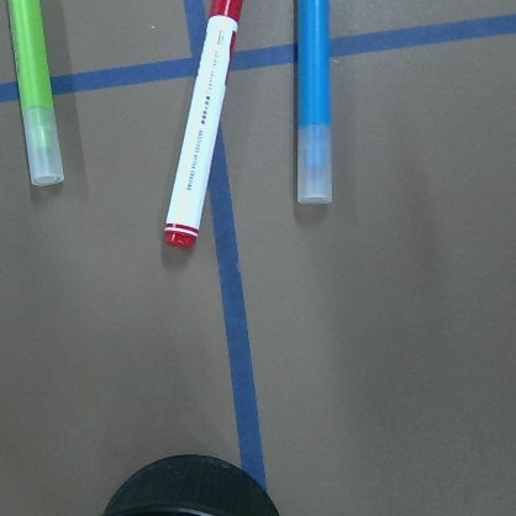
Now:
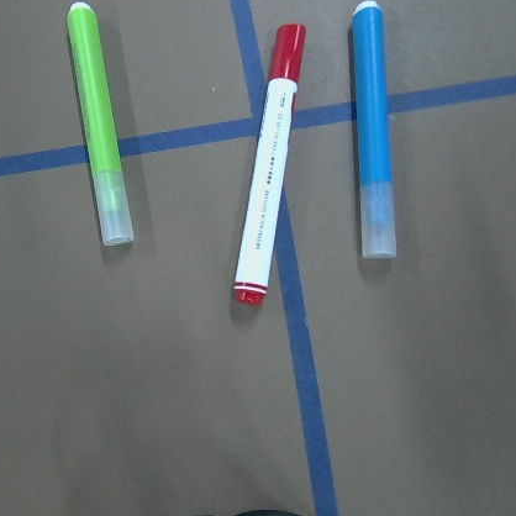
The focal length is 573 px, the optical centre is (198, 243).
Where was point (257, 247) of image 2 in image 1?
[188, 188]
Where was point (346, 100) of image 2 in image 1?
[288, 42]
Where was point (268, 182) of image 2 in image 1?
[202, 121]
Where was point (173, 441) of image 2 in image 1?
[97, 385]
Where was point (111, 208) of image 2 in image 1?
[40, 145]
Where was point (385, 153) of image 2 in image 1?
[324, 95]
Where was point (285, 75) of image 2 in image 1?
[225, 13]
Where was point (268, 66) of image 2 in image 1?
[209, 4]
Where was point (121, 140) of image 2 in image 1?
[54, 77]
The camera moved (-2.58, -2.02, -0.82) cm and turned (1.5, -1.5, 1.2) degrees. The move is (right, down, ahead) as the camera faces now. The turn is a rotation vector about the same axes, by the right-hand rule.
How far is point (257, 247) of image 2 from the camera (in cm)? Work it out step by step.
In image 1: (188, 188)
Lens distortion: small
With the camera's turn undone = (188, 188) rotated by (-1.5, 1.5, -1.2) degrees = (202, 203)
Parallax in x = 202 - 257 = -55 px
Pixels from centre = 202 - 198 = 4 px
Depth = (focal length × move right - pixels from centre × move ahead) / parallax = (573 × (-2.58) - 4 × (-0.82)) / (-55) = (-1478.34 - (-3.28)) / (-55) = -1475.06 / (-55) = 26.8 cm
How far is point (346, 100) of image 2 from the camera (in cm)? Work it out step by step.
In image 1: (288, 42)
Lens distortion: small
With the camera's turn undone = (288, 42) rotated by (-1.5, 1.5, -1.2) degrees = (299, 56)
Parallax in x = 299 - 346 = -47 px
Pixels from centre = 299 - 198 = 101 px
Depth = (focal length × move right - pixels from centre × move ahead) / parallax = (573 × (-2.58) - 101 × (-0.82)) / (-47) = (-1478.34 - (-82.82)) / (-47) = -1395.52 / (-47) = 29.7 cm
